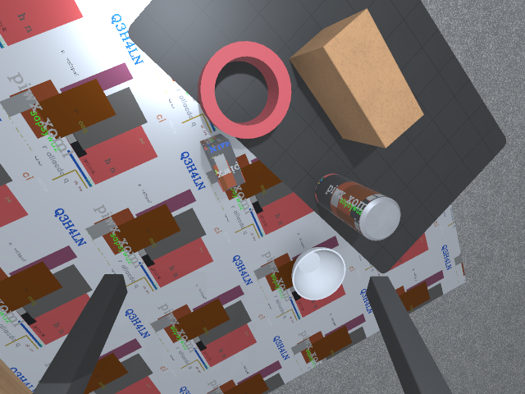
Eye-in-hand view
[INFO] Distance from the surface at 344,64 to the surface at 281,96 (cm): 8.2
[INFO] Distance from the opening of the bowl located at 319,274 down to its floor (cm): 3.9
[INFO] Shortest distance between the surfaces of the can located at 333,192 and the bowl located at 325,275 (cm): 5.1
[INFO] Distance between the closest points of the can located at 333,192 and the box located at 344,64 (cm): 5.2
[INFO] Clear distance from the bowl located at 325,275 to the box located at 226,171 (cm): 15.2
